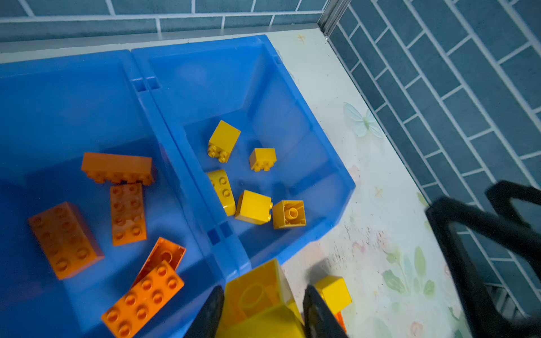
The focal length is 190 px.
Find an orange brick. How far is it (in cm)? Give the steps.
Position in the image: (59, 227)
Edges: (49, 209), (82, 269)
Size in pixels = √((82 - 49)² + (269 - 209)²) = 68 px
True size ≈ 6.7 cm
Depth = focal length × true size / size in pixels = 190 × 6.7 / 68 = 18.7 cm
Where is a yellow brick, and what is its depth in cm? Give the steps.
Position in the image: (224, 137)
Edges: (211, 136), (233, 147)
Size in pixels = √((233 - 211)² + (147 - 136)²) = 25 px
True size ≈ 3.2 cm
Depth = focal length × true size / size in pixels = 190 × 3.2 / 25 = 24.3 cm
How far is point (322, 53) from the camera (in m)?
0.457
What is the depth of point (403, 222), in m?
0.386
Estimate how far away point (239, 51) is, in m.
0.219
